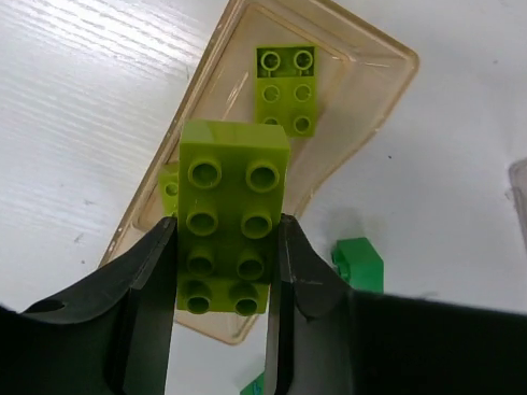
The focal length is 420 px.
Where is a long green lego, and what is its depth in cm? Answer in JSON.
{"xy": [232, 161], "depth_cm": 12.3}
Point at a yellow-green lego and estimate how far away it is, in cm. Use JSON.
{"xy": [168, 178], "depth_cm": 22.8}
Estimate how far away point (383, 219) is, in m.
0.26
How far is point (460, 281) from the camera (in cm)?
27.8
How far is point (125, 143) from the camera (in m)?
0.24
